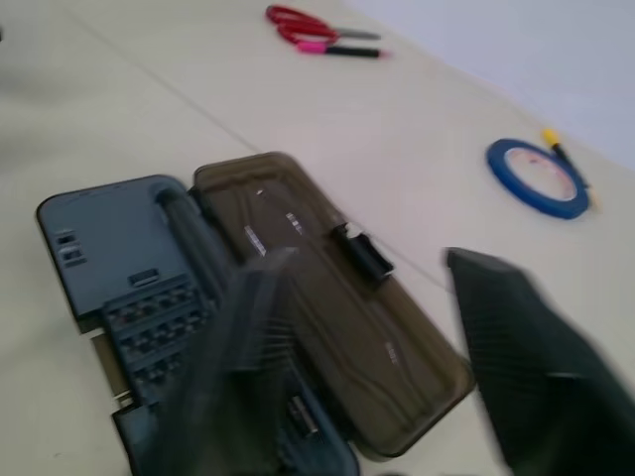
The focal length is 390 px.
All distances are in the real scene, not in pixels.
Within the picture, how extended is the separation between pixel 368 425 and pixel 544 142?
46.4 cm

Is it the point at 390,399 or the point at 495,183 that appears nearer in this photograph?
the point at 390,399

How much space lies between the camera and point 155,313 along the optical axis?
185 millimetres

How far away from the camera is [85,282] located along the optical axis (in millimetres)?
187

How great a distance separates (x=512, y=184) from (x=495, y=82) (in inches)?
9.47

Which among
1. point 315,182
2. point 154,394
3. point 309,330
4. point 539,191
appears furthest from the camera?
point 539,191

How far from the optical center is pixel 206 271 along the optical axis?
0.668 ft

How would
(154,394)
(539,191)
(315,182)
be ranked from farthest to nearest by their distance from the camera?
(539,191) → (315,182) → (154,394)

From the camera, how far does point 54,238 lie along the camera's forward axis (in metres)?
0.197

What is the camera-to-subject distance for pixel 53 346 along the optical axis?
0.177m

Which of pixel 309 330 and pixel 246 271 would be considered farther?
pixel 309 330

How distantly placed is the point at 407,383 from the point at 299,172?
6.72 inches

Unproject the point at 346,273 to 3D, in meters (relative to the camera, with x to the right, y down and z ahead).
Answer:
(0.021, 0.024, 0.255)

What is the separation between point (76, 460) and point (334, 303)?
14.3cm

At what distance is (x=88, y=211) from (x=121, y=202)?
0.018 meters

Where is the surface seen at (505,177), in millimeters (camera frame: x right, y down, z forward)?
(194, -60, 395)

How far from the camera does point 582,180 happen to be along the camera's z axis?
1.472 feet

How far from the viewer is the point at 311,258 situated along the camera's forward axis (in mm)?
254

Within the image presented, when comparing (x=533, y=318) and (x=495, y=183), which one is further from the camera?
(x=495, y=183)

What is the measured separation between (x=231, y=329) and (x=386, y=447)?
0.503 ft

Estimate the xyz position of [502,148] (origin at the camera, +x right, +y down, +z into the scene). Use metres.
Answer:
(0.213, -0.100, 0.442)

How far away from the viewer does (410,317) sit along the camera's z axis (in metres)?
0.241

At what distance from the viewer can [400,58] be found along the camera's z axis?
1.802ft
